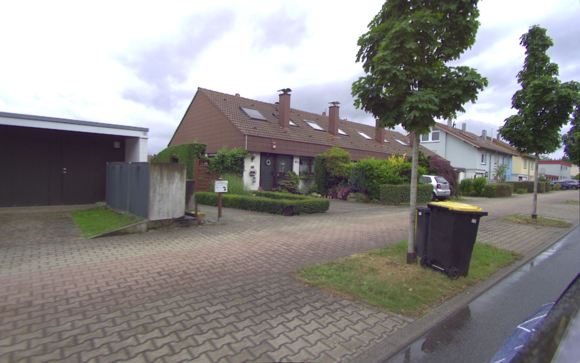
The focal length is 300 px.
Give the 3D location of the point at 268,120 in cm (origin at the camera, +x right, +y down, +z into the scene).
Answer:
(-108, -338, 1822)

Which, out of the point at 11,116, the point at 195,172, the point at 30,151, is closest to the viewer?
the point at 11,116

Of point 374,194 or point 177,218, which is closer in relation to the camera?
point 177,218

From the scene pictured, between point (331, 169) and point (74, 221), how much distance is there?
11828mm

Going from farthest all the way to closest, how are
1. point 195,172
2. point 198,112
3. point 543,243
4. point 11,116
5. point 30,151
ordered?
1. point 198,112
2. point 195,172
3. point 30,151
4. point 11,116
5. point 543,243

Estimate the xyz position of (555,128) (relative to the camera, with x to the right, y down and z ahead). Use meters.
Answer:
(8.98, -1.60, 10.01)

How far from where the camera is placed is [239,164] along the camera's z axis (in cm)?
1481

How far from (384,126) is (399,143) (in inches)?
939

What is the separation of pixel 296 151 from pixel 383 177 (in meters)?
5.00

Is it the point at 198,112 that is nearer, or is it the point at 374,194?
the point at 374,194

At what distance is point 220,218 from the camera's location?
26.1 ft

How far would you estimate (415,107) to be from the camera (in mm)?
4331

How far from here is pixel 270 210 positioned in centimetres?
984

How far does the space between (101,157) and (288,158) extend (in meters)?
9.64

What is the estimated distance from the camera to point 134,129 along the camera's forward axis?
30.4 ft

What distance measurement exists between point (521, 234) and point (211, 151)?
14.7 meters

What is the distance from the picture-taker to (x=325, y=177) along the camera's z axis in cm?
1679

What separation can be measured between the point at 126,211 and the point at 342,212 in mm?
6479

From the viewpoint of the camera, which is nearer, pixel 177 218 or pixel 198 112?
pixel 177 218

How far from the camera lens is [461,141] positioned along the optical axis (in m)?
36.9

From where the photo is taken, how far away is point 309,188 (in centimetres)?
1695

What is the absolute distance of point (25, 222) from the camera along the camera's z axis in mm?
6735

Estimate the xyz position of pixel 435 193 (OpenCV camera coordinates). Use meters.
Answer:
(8.20, 0.79, 16.51)
